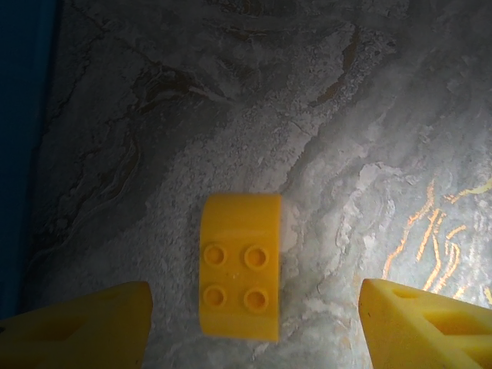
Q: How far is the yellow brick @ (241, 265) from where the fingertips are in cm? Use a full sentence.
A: The distance from the fingertips to the yellow brick @ (241, 265) is 2.5 cm.
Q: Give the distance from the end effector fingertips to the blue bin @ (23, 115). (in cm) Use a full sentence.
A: Measured from the fingertips, the blue bin @ (23, 115) is 11.8 cm away.
